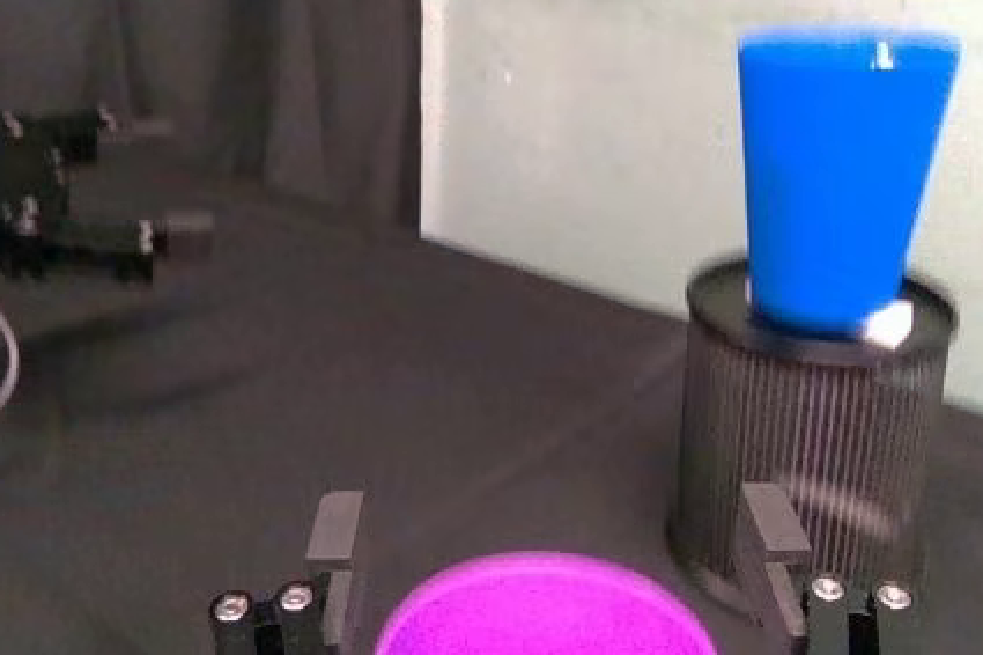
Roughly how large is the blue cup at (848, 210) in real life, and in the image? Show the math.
Physical size: about 10.0 cm
Opposite edges: (848, 28), (848, 334)
Size in the image = 334 - 28 = 306 px
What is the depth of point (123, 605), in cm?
29.4
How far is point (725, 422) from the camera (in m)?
0.285
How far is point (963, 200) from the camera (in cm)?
68.8
